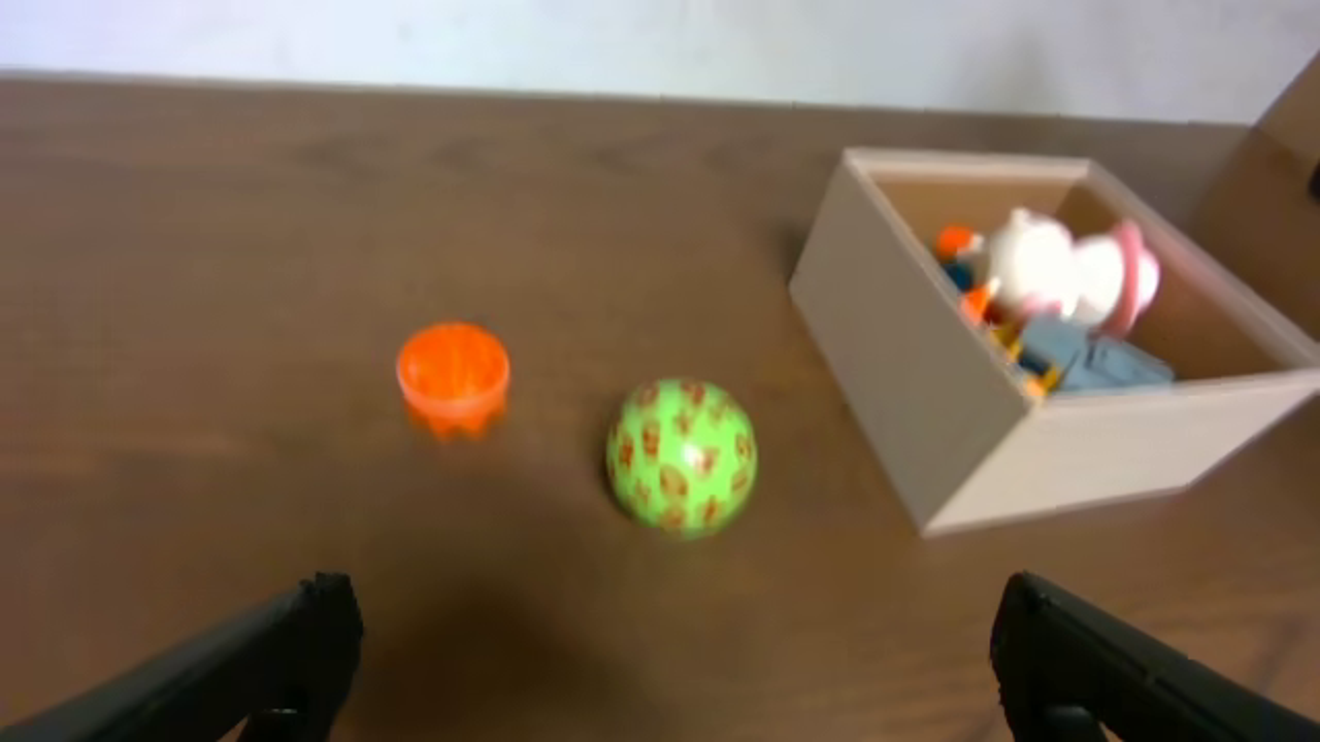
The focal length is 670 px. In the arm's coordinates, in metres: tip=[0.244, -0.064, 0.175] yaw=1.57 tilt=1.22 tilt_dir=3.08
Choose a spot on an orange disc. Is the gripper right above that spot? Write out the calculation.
Orange disc: pixel (452, 372)
Spot straight below the gripper: below the image
Error right in the image ≈ -0.074 m
Error up in the image ≈ 0.177 m
Image right, in the arm's axes = (cos(yaw), sin(yaw)) = (cos(1.57), sin(1.57)) = (0.001, 1.000)
Image up, in the arm's axes = (-sin(yaw), cos(yaw)) = (-1.000, 0.001)
Move = error right * image right + error up * image up = -0.074 * (0.001, 1.000) + 0.177 * (-1.000, 0.001) = (-0.177, -0.074) m
Target = tip + move = (0.244, -0.064) + (-0.177, -0.074) = (0.067, -0.138) m
Distance to move = sqrt((-0.177)^2 + (-0.074)^2) = 0.192 m
Lined up (within 0.02 m)? 0.192 >= 0.02, so no
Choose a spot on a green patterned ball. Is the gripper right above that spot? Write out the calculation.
Green patterned ball: pixel (681, 454)
Spot straight below the gripper: below the image
Error right in the image ≈ 0.029 m
Error up in the image ≈ 0.118 m
Image right, in the arm's axes = (cos(yaw), sin(yaw)) = (cos(1.57), sin(1.57)) = (0.001, 1.000)
Image up, in the arm's axes = (-sin(yaw), cos(yaw)) = (-1.000, 0.001)
Move = error right * image right + error up * image up = 0.029 * (0.001, 1.000) + 0.118 * (-1.000, 0.001) = (-0.118, 0.029) m
Target = tip + move = (0.244, -0.064) + (-0.118, 0.029) = (0.126, -0.035) m
Distance to move = sqrt((-0.118)^2 + 0.029^2) = 0.122 m
Lined up (within 0.02 m)? 0.122 >= 0.02, so no
